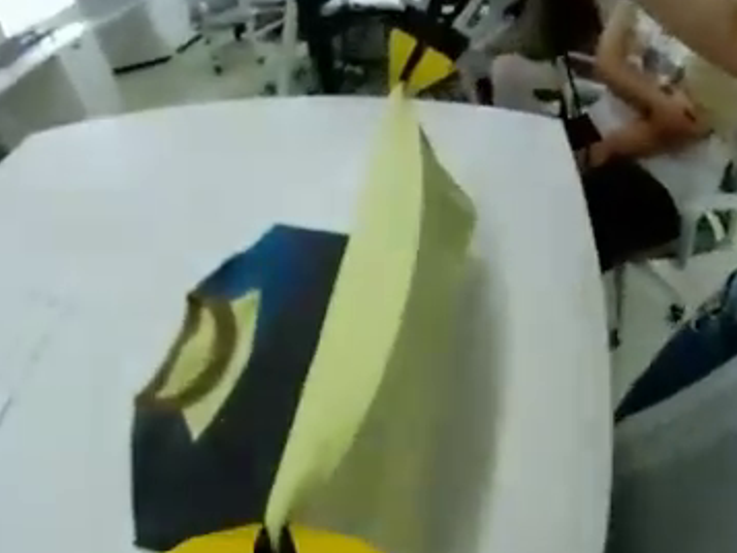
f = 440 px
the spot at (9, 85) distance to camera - 1.746 m
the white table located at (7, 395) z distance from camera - 0.342 m
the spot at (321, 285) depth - 0.405 m
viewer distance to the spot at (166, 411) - 0.325 m
